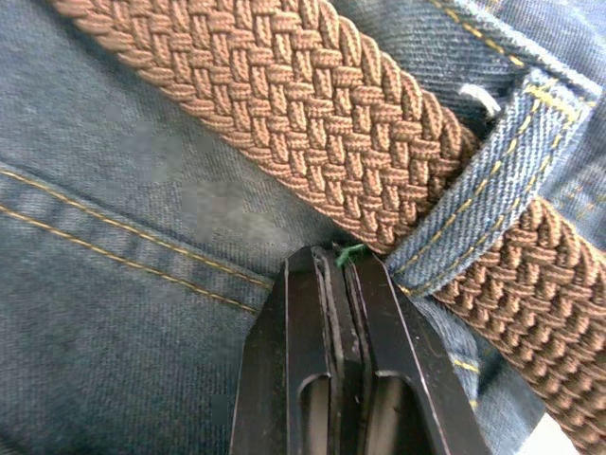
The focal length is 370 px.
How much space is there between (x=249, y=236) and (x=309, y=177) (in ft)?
0.08

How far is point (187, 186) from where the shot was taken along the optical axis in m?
0.09

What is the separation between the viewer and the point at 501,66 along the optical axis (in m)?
0.08

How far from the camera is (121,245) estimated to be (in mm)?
85

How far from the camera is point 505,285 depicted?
0.08 m

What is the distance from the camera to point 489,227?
0.07 meters

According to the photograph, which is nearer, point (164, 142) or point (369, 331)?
point (369, 331)

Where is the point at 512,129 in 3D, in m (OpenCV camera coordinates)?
(0.039, -0.018, 0.068)

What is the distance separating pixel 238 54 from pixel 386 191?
40mm

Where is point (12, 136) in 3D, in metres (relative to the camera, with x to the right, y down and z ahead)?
(-0.064, -0.019, 0.080)

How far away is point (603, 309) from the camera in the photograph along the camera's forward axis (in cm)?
7.2

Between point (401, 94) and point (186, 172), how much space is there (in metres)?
0.05

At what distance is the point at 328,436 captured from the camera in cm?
6.2

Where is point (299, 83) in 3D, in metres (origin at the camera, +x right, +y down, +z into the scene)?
(-0.001, -0.028, 0.074)

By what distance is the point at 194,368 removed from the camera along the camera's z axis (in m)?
0.09

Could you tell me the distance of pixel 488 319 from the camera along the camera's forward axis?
81 mm

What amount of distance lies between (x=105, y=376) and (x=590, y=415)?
0.11 meters

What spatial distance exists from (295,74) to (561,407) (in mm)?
92

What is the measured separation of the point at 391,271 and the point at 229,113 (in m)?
0.05

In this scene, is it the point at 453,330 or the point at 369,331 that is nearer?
the point at 369,331

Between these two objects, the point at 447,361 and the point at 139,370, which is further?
the point at 139,370
